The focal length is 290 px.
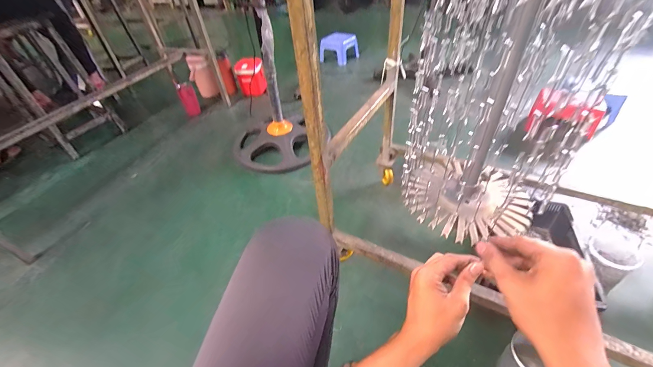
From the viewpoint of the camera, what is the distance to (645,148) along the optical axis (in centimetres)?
116.5

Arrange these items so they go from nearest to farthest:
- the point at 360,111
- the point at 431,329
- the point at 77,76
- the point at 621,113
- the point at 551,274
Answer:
the point at 551,274
the point at 431,329
the point at 360,111
the point at 621,113
the point at 77,76

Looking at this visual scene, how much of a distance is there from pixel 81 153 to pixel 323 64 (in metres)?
1.547

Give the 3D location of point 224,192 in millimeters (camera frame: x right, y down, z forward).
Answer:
(-407, 36, 1142)

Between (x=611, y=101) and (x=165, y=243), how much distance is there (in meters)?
1.954

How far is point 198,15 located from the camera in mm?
1375

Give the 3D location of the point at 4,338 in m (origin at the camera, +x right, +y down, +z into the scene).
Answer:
(-0.965, 0.463, 0.857)

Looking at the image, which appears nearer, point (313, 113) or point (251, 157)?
point (313, 113)

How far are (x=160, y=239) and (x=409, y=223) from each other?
934 mm

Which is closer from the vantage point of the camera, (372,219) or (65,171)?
(372,219)

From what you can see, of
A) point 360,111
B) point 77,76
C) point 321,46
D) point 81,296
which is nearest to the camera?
point 360,111

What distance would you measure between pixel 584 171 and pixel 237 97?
1823 millimetres

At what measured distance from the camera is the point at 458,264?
0.394 meters

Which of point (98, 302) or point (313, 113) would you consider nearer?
point (313, 113)

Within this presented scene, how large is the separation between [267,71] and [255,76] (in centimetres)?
61.1

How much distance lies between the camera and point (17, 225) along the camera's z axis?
40.41 inches

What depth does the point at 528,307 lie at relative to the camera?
0.276 metres

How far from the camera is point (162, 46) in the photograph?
1.650 m

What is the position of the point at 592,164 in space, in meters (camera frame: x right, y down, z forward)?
(1.068, -0.077, 1.149)

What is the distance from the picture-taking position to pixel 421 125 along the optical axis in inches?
19.25

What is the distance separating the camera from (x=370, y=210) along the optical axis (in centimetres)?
111.4

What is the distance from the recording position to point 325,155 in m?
0.624

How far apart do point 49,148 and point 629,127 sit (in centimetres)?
260.4
